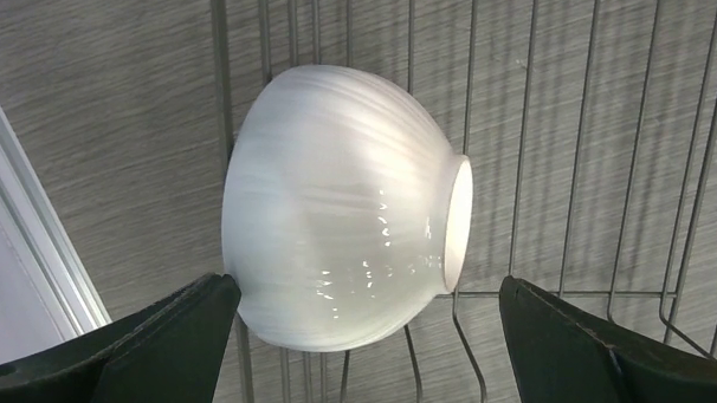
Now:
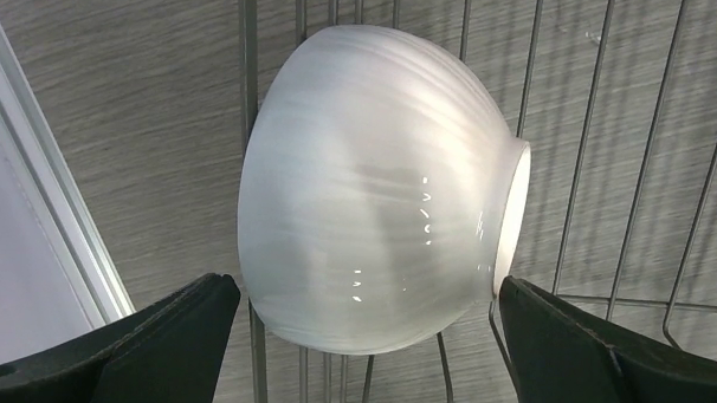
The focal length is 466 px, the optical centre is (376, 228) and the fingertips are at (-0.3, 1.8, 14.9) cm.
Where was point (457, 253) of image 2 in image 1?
[411, 253]
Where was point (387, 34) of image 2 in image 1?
[341, 72]
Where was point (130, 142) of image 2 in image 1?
[111, 177]
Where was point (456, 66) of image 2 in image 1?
[400, 96]
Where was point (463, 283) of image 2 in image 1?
[419, 278]
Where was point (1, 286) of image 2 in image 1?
out of view
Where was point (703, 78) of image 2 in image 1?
[619, 94]
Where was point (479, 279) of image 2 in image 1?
[432, 275]
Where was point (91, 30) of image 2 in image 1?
[71, 76]
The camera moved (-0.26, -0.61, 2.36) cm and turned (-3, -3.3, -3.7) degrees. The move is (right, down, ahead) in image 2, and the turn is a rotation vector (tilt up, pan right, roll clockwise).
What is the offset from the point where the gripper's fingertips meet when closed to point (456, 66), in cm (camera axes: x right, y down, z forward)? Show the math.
In image 1: (400, 96)
Lens distortion: small
Corrected for the turn = (400, 96) rotated by (3, 3.3, 3.7) degrees = (437, 71)
Shift in x = 437 - 456 = -19 px
Pixels from centre = 437 - 376 = 61 px
Depth = (focal length * move right - pixels from centre * move ahead) / shift = (466 * (-0.26) - 61 * 2.36) / (-19) = (-121.16 - 143.96) / (-19) = -265.12 / (-19) = 14.0 cm
Right of the camera = (x - centre x) * depth / focal length = (456 - 376) * 14.0 / 466 = 2.4 cm
Down from the camera = (y - centre y) * depth / focal length = (66 - 228) * 14.0 / 466 = -4.9 cm
From the fingertips = (right, down, depth) - fingertips = (2.4, -4.9, 14.0) - (-0.3, 1.8, 14.9) = (2.7, -6.7, -0.9) cm
Between the fingers? no
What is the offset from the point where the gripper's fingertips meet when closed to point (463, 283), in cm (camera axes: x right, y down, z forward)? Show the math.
In image 1: (419, 278)
Lens distortion: small
Corrected for the turn = (419, 278) rotated by (3, 3.3, 3.7) degrees = (443, 257)
Shift in y = 257 - 283 = -26 px
Pixels from centre = 257 - 228 = 29 px
Depth = (focal length * move down - pixels from centre * move ahead) / shift = (466 * (-0.61) - 29 * 2.36) / (-26) = (-284.26 - 68.44) / (-26) = -352.7 / (-26) = 13.6 cm
Right of the camera = (x - centre x) * depth / focal length = (463 - 376) * 13.6 / 466 = 2.5 cm
Down from the camera = (y - centre y) * depth / focal length = (283 - 228) * 13.6 / 466 = 1.6 cm
From the fingertips = (right, down, depth) - fingertips = (2.5, 1.6, 13.6) - (-0.3, 1.8, 14.9) = (2.8, -0.2, -1.3) cm
Between the fingers? maybe
